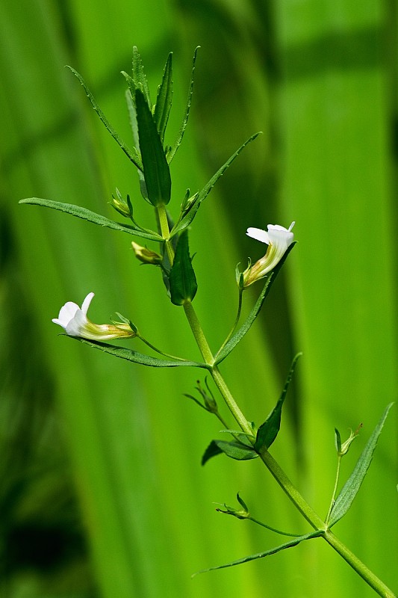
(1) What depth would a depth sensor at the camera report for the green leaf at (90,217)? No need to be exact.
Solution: 6 inches.
